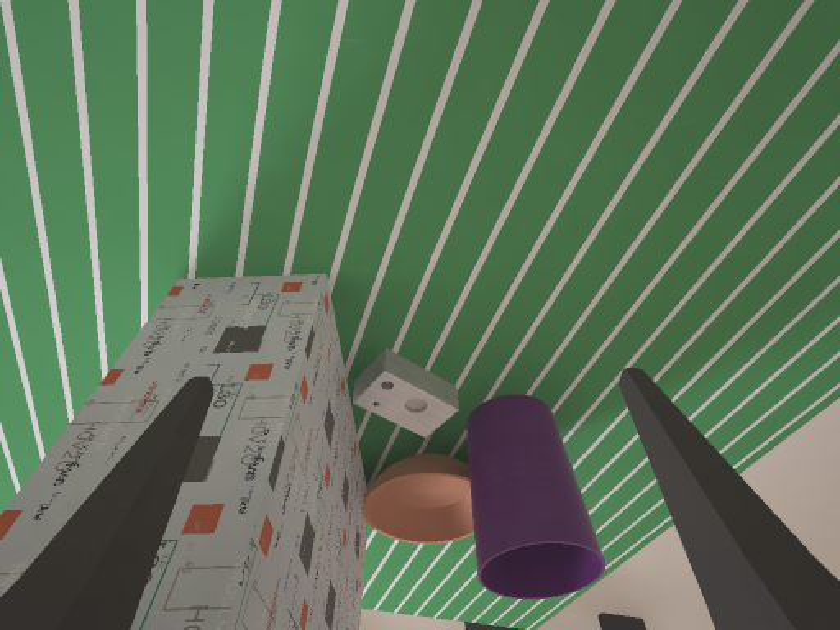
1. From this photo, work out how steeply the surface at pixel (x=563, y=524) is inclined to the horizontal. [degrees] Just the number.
89
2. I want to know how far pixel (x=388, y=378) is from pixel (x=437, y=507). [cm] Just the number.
19.0
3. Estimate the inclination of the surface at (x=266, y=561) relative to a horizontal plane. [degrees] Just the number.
90
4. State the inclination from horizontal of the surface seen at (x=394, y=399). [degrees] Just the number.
0
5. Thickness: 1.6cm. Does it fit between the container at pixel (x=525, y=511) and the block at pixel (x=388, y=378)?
Yes.
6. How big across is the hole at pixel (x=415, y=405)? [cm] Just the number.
1.5
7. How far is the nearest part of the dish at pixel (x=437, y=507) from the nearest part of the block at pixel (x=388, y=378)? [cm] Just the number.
3.2
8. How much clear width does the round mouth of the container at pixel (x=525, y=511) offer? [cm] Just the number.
7.1
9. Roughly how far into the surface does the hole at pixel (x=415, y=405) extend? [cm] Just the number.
0.4
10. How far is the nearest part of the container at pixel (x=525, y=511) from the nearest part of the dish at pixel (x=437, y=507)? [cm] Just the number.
0.6
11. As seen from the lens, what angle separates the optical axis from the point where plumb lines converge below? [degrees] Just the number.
37
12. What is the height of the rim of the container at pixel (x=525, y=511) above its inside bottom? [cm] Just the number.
10.8
